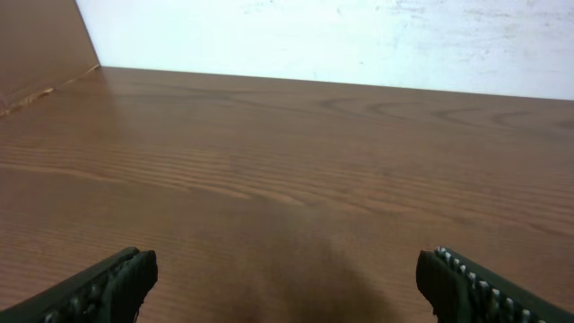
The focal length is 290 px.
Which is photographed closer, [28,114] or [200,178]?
[200,178]

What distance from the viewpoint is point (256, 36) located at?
57.4 centimetres

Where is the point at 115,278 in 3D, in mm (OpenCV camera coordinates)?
(-43, 29, 72)

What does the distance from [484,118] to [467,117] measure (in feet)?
0.088

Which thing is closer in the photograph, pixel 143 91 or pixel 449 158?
pixel 449 158

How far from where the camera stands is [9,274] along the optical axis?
0.847ft

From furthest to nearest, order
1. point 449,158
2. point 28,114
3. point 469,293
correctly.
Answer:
point 28,114, point 449,158, point 469,293

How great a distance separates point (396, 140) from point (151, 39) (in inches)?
21.10

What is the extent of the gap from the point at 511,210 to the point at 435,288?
0.318 m

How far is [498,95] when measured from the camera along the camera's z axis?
56.3 cm

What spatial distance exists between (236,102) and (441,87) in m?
0.403

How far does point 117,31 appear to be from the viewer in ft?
2.004

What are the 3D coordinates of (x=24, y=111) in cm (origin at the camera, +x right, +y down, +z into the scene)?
(-45.8, -8.6, 49.8)

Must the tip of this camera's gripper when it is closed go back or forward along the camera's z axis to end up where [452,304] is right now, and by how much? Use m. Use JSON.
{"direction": "back", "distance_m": 0.018}

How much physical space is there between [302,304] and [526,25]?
0.584 meters

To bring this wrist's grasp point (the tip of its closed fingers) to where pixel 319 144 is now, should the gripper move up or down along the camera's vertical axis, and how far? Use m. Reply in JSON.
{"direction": "up", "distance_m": 0.058}

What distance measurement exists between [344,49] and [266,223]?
1.319 ft

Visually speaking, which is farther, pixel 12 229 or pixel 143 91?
pixel 143 91

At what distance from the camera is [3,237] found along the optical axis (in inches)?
11.38

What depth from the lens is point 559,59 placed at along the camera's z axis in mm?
515

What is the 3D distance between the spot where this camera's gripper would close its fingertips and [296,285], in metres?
0.174

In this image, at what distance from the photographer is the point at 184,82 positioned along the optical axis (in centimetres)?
59.7

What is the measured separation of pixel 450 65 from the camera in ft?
1.800

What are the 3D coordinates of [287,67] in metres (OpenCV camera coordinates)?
(-0.004, -0.193, 0.600)

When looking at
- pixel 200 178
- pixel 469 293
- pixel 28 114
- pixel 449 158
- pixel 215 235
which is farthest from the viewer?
pixel 28 114

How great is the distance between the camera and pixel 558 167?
0.387 m

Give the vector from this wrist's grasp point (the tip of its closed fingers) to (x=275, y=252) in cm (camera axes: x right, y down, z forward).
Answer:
(-1.2, 5.3, 18.3)
